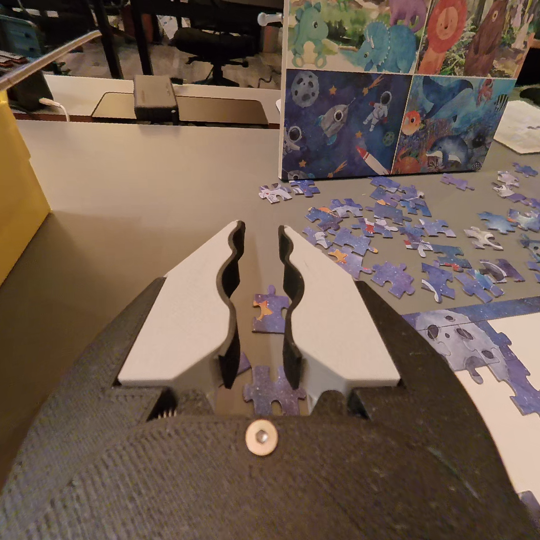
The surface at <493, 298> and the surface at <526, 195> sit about 0.223 metres from each other.
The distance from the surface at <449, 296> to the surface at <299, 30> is 0.276 metres.
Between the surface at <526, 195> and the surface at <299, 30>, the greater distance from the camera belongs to the surface at <526, 195>.
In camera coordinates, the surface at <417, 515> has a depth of 0.044 metres.
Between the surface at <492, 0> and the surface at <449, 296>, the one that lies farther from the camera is the surface at <492, 0>.
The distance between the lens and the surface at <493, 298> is 0.239 metres.
